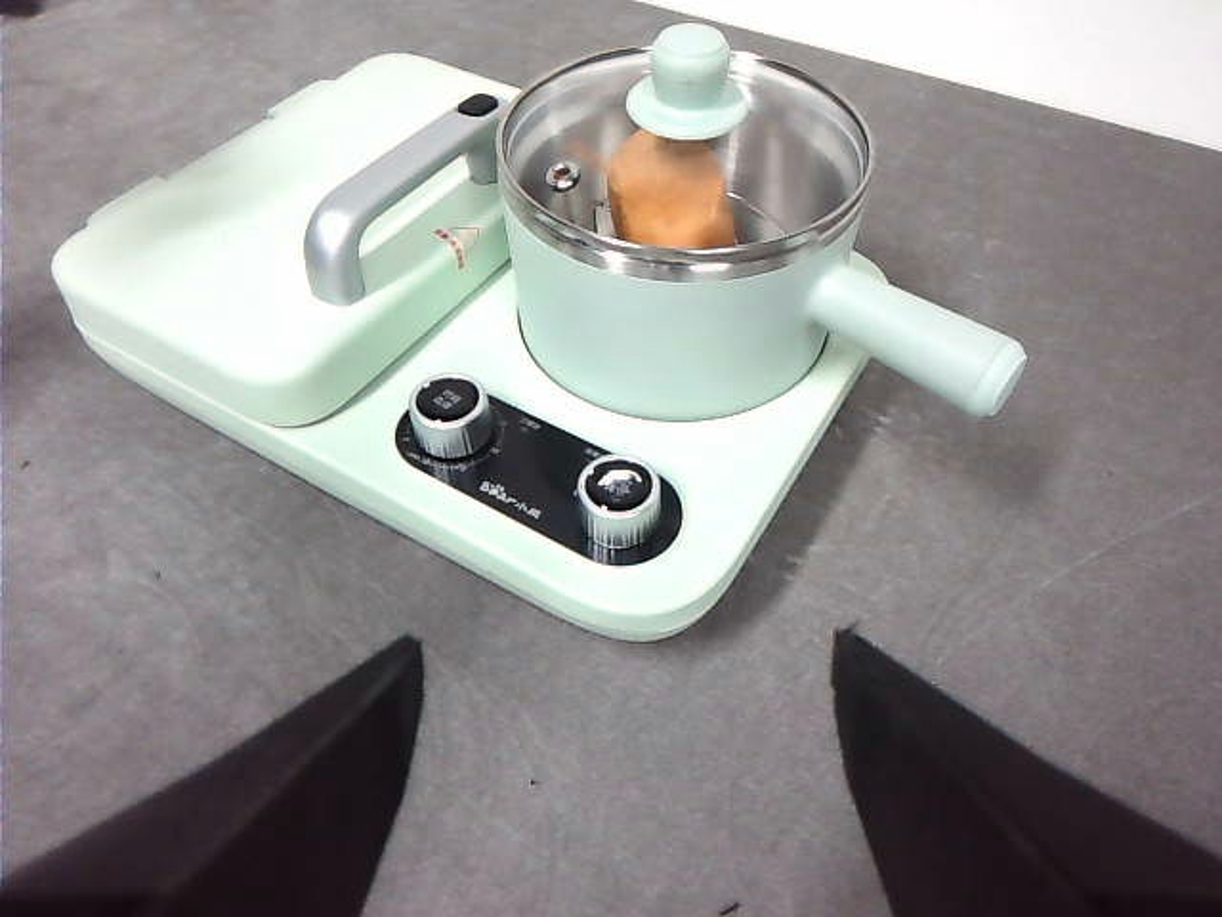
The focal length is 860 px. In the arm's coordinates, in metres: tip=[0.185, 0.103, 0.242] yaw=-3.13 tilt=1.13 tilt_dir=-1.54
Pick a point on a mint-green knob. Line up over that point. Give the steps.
Mint-green knob: pixel (690, 100)
Where the gripper would land: below the picture
Gap right in the picture ≈ 0.022 m
Gap up in the picture ≈ 0.267 m
Picture right, in the arm's axes = (cos(yaw), sin(yaw)) = (cos(-3.13), sin(-3.13)) = (-1.000, -0.012)
Picture up, in the arm's axes = (-sin(yaw), cos(yaw)) = (0.012, -1.000)
Move = gap right × picture right + gap up × picture up = 0.022 × (-1.000, -0.012) + 0.267 × (0.012, -1.000) = (-0.019, -0.267) m
New position = tip + move = (0.185, 0.103) + (-0.019, -0.267) = (0.166, -0.164) m
Length of the move = √((-0.019)² + (-0.267)²) = 0.268 m
Lined up before moving (within 0.02 m)? 0.268 ≥ 0.02, so no
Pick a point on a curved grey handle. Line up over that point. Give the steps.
Curved grey handle: pixel (337, 228)
Where the gripper would land: below the picture
Gap right in the picture ≈ -0.126 m
Gap up in the picture ≈ 0.255 m
Picture right, in the arm's axes = (cos(yaw), sin(yaw)) = (cos(-3.13), sin(-3.13)) = (-1.000, -0.012)
Picture up, in the arm's axes = (-sin(yaw), cos(yaw)) = (0.012, -1.000)
Move = gap right × picture right + gap up × picture up = -0.126 × (-1.000, -0.012) + 0.255 × (0.012, -1.000) = (0.129, -0.253) m
New position = tip + move = (0.185, 0.103) + (0.129, -0.253) = (0.314, -0.150) m
Length of the move = √(0.129² + (-0.253)²) = 0.284 m
Lined up before moving (within 0.02 m)? 0.284 ≥ 0.02, so no
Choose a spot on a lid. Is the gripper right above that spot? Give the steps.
Lid: pixel (791, 144)
Where the gripper would land: below the picture
Gap right in the picture ≈ 0.069 m
Gap up in the picture ≈ 0.300 m
Picture right, in the arm's axes = (cos(yaw), sin(yaw)) = (cos(-3.13), sin(-3.13)) = (-1.000, -0.012)
Picture up, in the arm's axes = (-sin(yaw), cos(yaw)) = (0.012, -1.000)
Move = gap right × picture right + gap up × picture up = 0.069 × (-1.000, -0.012) + 0.300 × (0.012, -1.000) = (-0.065, -0.301) m
New position = tip + move = (0.185, 0.103) + (-0.065, -0.301) = (0.120, -0.198) m
Length of the move = √((-0.065)² + (-0.301)²) = 0.308 m
Lined up (within 0.02 m)? 0.308 ≥ 0.02, so no
